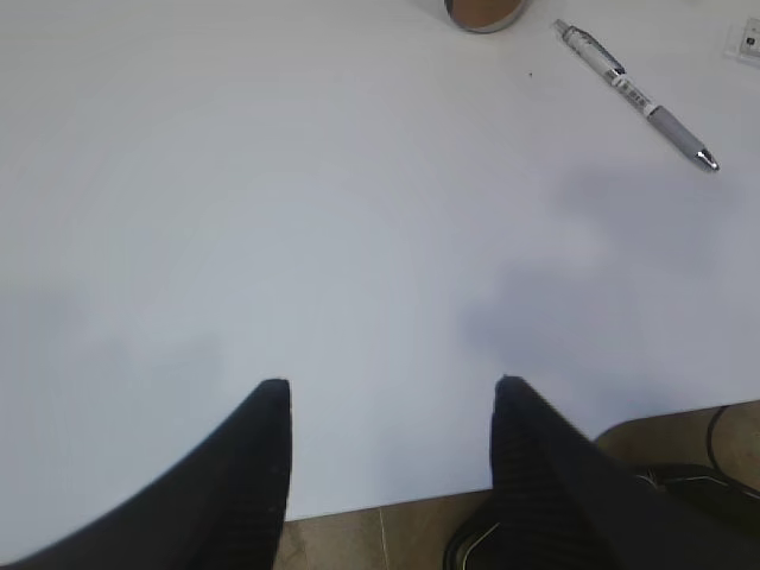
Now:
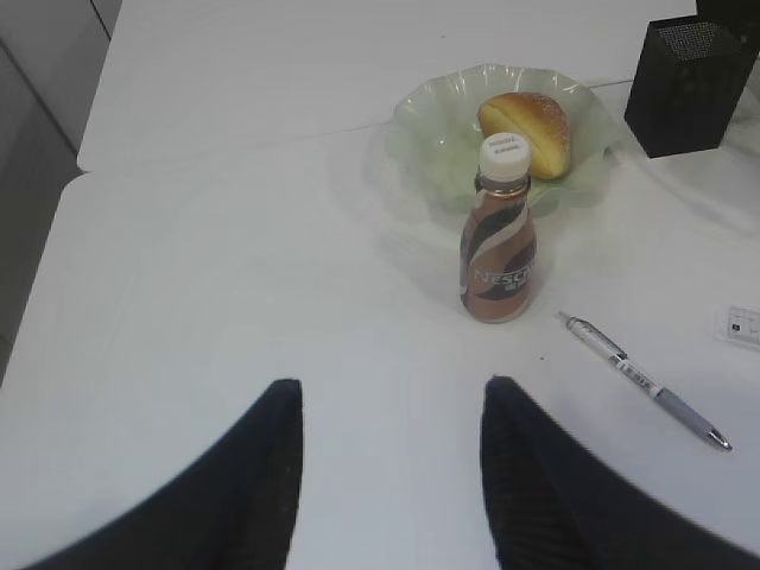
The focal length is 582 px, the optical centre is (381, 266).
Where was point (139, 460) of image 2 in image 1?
[83, 175]
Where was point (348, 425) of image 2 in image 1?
[312, 144]
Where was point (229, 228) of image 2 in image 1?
out of view
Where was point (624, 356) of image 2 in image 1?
[621, 71]
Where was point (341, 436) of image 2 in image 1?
[305, 155]
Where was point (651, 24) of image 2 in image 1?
out of view
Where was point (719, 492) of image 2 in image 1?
[697, 211]
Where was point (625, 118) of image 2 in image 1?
out of view
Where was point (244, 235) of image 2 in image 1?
out of view
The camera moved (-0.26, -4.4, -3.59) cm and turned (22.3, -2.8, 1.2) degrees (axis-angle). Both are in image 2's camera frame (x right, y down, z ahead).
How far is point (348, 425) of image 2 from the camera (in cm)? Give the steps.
In image 1: (312, 144)
Lens distortion: small
With the camera's turn undone = (312, 144) rotated by (-22.3, 2.8, -1.2) degrees = (341, 375)
Disparity in y = 375 − 425 = -50 px
Pixels from centre = 375 − 266 = 109 px
Depth = (focal length × move down − pixels from centre × move ahead) ÷ disparity = (582 × (-4.4) − 109 × (-3.59)) ÷ (-50) = (-2560.8 − (-391.31)) ÷ (-50) = -2169.49 ÷ (-50) = 43.4 cm
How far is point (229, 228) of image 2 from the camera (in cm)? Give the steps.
In image 1: out of view, so can't triangulate
Depth ≈ 58.4 cm
